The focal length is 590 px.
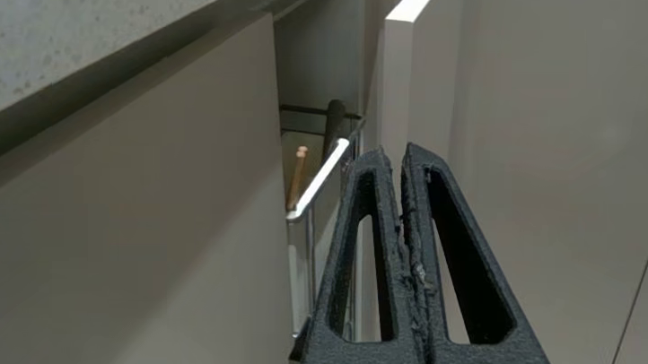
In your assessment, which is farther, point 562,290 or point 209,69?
point 562,290

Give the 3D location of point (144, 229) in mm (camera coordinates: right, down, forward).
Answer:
(-93, 25, 302)

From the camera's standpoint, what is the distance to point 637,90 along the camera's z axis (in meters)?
0.693

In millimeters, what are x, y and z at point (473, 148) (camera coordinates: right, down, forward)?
(207, -46, 800)

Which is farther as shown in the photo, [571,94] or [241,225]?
[571,94]

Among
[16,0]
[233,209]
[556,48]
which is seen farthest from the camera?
[556,48]

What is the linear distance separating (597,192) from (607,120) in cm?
10.8

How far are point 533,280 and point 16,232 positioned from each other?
2.650 feet

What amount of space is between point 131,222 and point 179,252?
0.183 feet

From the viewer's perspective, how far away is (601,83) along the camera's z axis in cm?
70.3

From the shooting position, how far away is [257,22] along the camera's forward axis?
0.402 m

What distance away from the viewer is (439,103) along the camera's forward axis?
571mm

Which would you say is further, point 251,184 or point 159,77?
point 251,184

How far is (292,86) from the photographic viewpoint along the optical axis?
770 millimetres

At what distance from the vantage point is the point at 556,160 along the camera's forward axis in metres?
0.771

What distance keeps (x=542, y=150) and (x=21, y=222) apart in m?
0.686

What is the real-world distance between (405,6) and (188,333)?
0.878 feet

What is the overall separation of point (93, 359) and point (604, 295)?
2.616 ft

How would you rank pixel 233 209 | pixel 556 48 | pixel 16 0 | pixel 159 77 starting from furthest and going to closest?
pixel 556 48
pixel 233 209
pixel 159 77
pixel 16 0

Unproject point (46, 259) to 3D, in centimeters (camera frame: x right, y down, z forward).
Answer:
(-11.2, 3.1, 23.6)

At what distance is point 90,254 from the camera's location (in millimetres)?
263

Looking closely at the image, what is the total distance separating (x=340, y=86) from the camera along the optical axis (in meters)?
0.750

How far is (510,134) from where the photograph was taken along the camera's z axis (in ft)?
2.534
